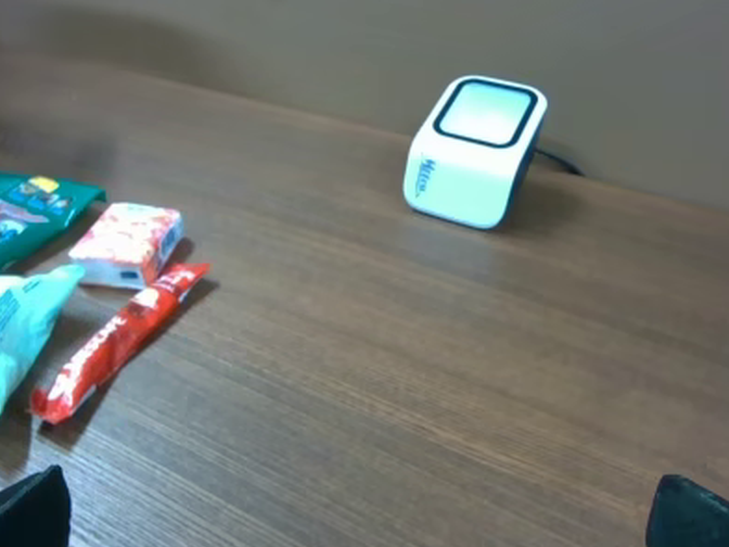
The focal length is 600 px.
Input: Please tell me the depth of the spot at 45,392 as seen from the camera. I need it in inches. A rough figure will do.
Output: 12 inches
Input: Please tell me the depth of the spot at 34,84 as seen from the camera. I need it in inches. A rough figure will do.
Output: 29 inches
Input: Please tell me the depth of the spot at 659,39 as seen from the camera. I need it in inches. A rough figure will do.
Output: 20 inches
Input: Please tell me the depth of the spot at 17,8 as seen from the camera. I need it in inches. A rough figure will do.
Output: 33 inches
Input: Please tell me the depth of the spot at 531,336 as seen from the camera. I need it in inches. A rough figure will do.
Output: 15 inches
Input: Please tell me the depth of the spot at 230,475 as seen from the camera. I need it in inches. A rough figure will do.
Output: 11 inches
